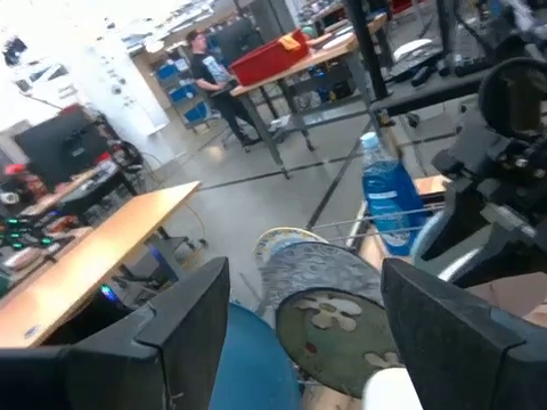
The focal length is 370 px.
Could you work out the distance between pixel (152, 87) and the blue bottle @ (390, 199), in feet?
17.0 feet
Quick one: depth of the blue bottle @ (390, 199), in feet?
2.4 feet
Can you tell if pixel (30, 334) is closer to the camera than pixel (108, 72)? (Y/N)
Y
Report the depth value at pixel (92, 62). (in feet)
15.0 feet
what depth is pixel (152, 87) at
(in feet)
17.2 feet
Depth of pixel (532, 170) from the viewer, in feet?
1.0 feet
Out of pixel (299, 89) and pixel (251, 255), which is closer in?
pixel (251, 255)
